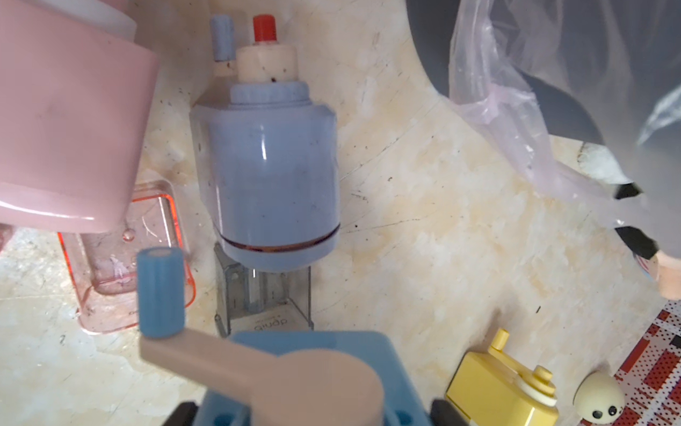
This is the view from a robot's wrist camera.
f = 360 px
In this image, the depth of the point at <334, 49> is roughly 8.9 in.
From where the picture was taken, the point at <354, 161> is about 10.1 in away.
The point at <486, 301> has a depth from the camera of 15.3 in.
Taking the point at <630, 60> as the reference, the point at <446, 388> is farther away by 12.2 in.
The distance between the lens and the point at <578, 398> is 22.4 in.
The 3D distance between the point at <578, 398> and the point at <354, 161> comes to 21.5 in.
